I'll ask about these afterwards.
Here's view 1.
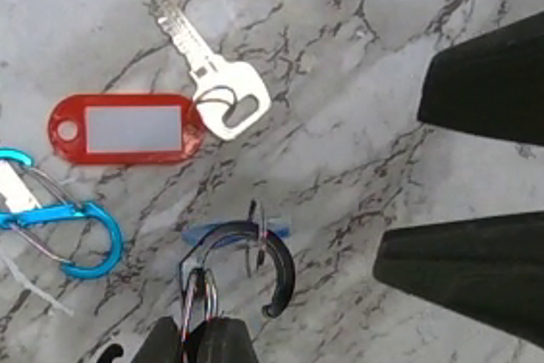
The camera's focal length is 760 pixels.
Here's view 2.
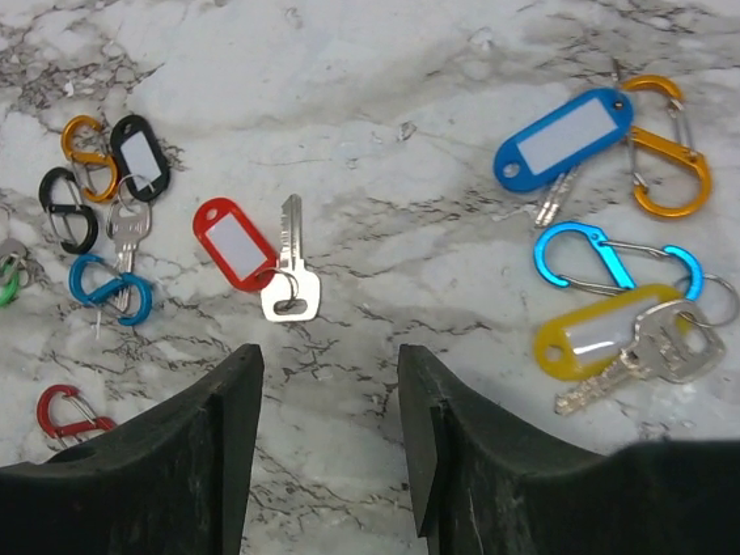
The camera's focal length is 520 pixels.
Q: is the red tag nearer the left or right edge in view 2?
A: left
